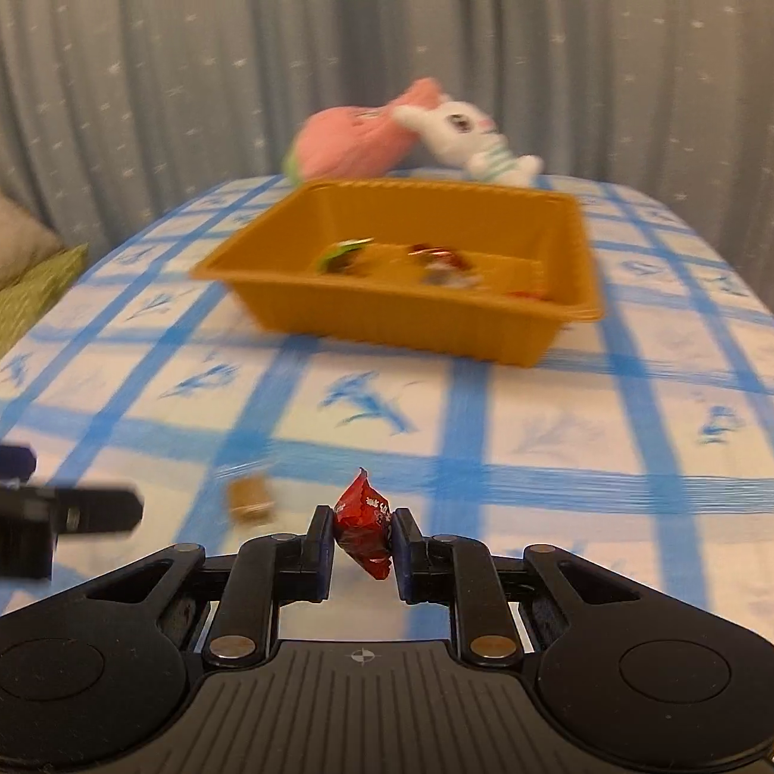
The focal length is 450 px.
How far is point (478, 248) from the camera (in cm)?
39.4
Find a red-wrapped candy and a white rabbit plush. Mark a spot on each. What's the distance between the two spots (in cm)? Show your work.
Red-wrapped candy: at (361, 525), depth ≈ 12.8 cm
White rabbit plush: at (460, 135), depth ≈ 45.2 cm
Difference in the image plane ≈ 38.4 cm
Depth difference = 45.2 − 12.8 = 32.4 cm
Straight-line distance = √(difference in the image plane² + depth difference²) = √(38.4² + 32.4²) = 50.2 cm
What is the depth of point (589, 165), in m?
0.661
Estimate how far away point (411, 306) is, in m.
0.263
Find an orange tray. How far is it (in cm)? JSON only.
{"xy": [523, 240], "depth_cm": 37.3}
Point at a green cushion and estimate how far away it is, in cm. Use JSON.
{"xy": [17, 307], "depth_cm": 71.6}
